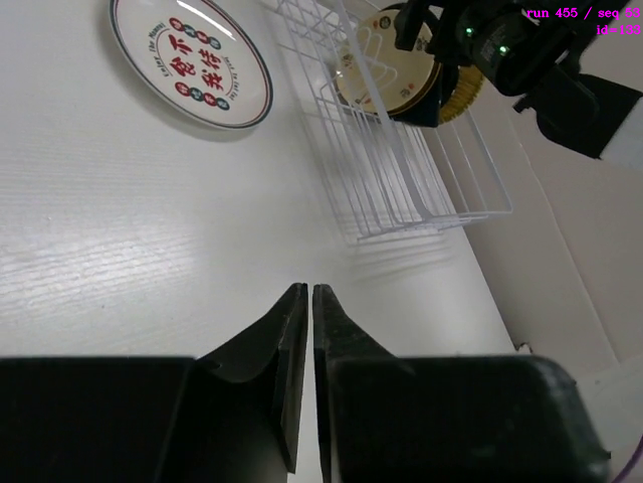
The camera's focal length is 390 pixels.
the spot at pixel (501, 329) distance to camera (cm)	71.3
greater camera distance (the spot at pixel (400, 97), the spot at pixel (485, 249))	spot at pixel (485, 249)
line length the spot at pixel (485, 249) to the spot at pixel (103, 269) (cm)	69.1
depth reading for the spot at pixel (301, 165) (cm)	47.4
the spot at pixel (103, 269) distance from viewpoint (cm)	27.1
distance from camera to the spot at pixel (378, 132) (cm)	64.8
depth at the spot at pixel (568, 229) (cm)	67.8
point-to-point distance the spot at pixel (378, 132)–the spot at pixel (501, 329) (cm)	41.8
